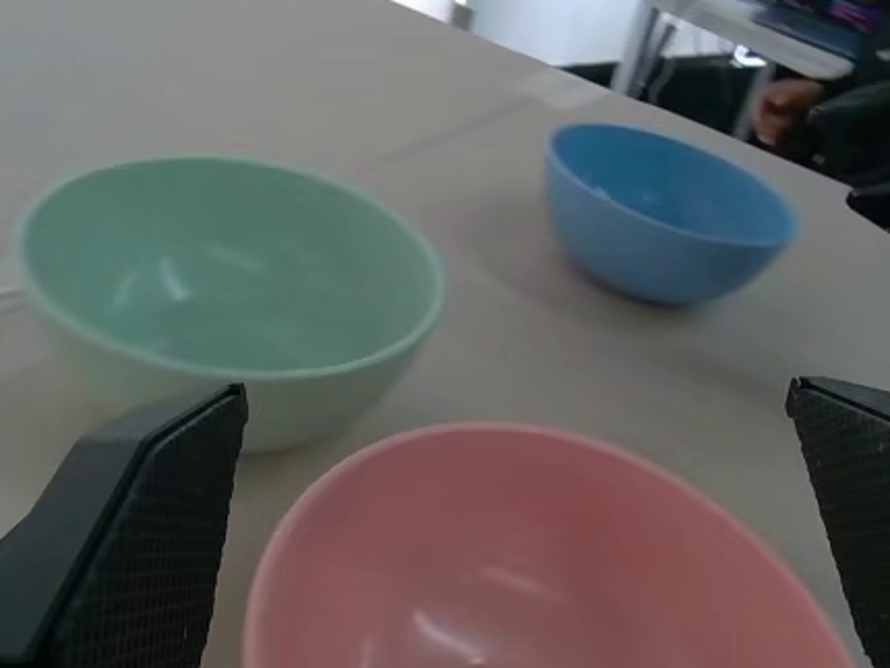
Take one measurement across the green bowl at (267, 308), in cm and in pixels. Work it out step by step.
Physical span: about 12.5 cm
Opposite edges: (23, 221), (411, 360)
Apparent span = sqrt((411 - 23)^2 + (360 - 221)^2) = 412 px
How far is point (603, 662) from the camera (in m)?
0.223
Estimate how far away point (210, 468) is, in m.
0.088
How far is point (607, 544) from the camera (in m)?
0.226
